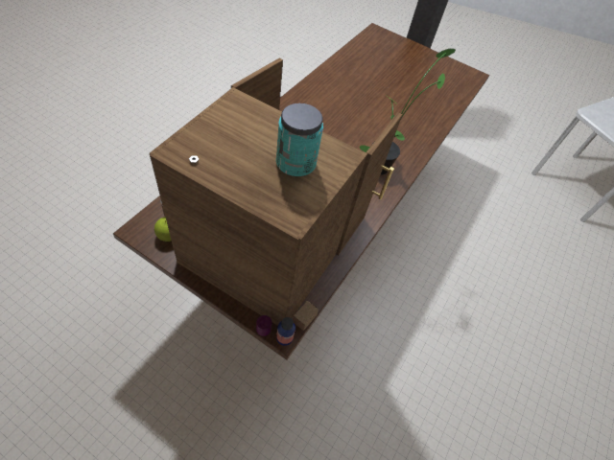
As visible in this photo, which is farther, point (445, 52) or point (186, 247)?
point (445, 52)

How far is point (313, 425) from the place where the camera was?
160.4 cm

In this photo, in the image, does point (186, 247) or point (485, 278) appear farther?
point (485, 278)

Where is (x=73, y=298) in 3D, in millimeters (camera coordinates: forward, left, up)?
(1786, 978, -287)

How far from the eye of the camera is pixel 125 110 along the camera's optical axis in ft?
8.130

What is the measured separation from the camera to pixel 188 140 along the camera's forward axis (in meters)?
0.942

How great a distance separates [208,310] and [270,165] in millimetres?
1075

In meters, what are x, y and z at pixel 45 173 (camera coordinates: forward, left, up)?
(2.147, 1.315, 0.282)

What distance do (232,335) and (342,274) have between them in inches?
27.58

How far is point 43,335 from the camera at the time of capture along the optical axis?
1.684m

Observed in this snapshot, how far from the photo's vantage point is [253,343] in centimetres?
176.2

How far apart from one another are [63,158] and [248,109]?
1.642 m

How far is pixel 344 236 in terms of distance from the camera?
1.248 m

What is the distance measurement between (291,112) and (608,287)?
2.083 metres

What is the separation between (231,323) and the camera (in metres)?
1.802

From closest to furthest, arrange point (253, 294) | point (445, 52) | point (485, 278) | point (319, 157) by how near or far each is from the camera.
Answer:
point (319, 157)
point (253, 294)
point (445, 52)
point (485, 278)

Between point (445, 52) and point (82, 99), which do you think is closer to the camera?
point (445, 52)

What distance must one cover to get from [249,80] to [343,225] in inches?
18.14

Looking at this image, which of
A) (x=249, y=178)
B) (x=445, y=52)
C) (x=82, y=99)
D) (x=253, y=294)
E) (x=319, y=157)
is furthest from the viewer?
(x=82, y=99)

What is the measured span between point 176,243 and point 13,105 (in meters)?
1.932

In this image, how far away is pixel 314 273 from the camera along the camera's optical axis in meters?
1.154

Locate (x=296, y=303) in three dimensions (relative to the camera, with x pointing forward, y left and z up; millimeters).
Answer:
(1145, 27, -197)

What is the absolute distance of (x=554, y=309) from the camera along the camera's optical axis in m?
2.025
